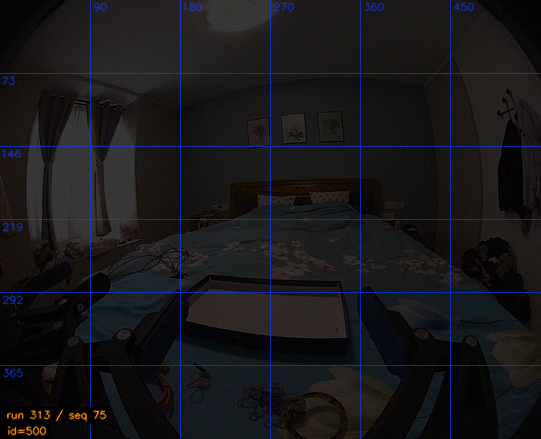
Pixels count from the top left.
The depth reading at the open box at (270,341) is 0.25 m.
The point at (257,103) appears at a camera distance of 2.34 m.
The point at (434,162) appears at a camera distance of 1.86 m.
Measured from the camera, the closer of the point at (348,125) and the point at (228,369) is the point at (228,369).
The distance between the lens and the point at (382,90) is 1.87 m.
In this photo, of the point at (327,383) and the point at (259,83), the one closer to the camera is the point at (327,383).
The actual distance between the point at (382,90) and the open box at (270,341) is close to 2.89 m.
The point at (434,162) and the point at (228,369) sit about 2.85 m from each other.
